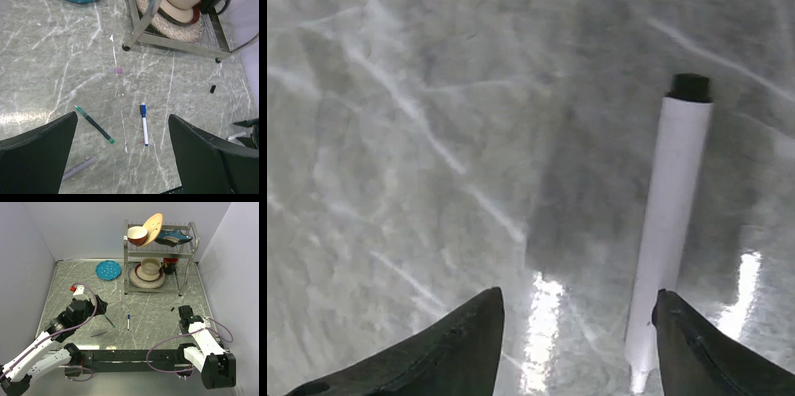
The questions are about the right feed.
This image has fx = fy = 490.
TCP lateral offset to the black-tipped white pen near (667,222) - right by 0.026 m
